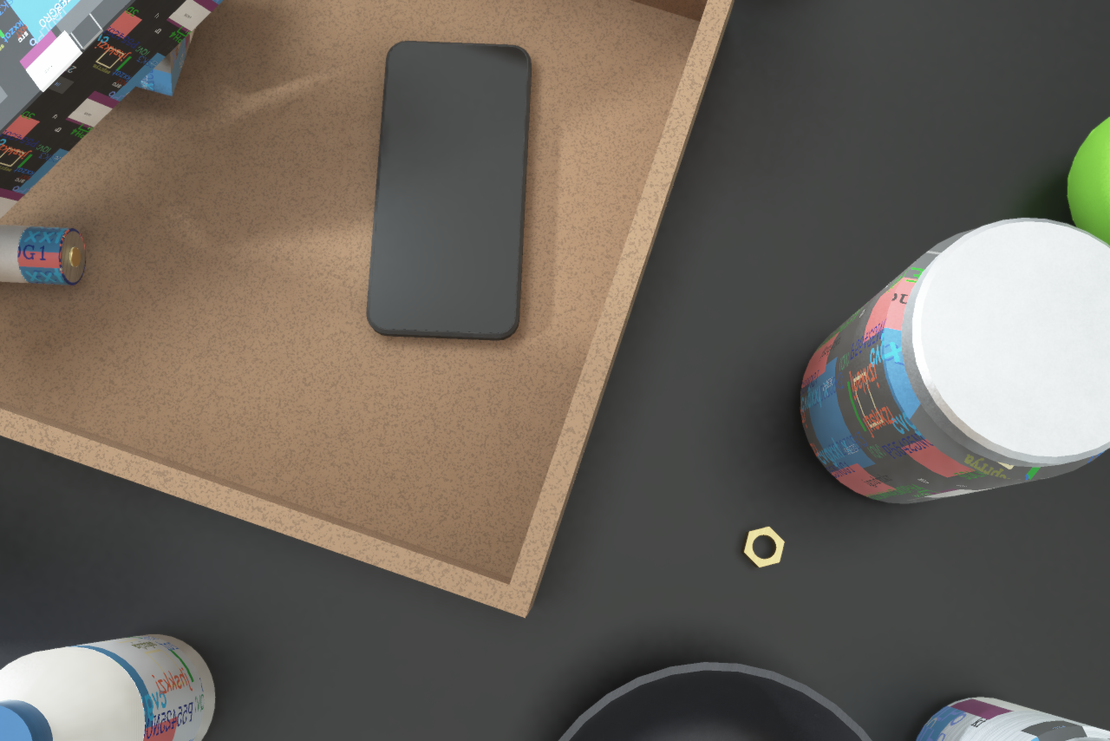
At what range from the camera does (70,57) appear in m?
0.387

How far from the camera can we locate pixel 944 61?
20.12 inches

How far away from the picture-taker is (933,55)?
0.512 m

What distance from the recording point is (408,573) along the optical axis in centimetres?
34.6

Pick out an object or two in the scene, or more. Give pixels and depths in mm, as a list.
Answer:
- jar [969, 368]: 330 mm
- phone [450, 192]: 486 mm

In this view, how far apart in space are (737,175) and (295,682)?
0.309 metres

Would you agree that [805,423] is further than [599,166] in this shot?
No

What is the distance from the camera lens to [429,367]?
47.9 centimetres

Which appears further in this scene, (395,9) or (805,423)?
(395,9)

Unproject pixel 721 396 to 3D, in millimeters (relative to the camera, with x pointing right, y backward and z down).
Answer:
(76, -479, 12)

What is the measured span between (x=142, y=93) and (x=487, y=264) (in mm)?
191

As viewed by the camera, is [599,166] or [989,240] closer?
[989,240]

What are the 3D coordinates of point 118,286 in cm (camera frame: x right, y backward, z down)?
(-20.4, -48.6, -3.9)

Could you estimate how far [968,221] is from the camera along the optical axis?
495 millimetres

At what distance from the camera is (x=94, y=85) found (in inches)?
15.98

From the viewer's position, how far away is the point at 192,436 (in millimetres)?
473

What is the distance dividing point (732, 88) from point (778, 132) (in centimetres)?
3.1

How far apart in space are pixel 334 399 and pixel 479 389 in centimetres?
6.6
